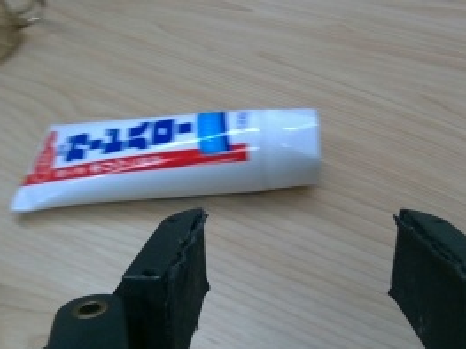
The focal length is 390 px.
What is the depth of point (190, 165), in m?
0.177
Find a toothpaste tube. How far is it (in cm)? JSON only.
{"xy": [238, 151], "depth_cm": 17.5}
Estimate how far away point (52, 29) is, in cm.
30.7
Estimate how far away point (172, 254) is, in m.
0.077
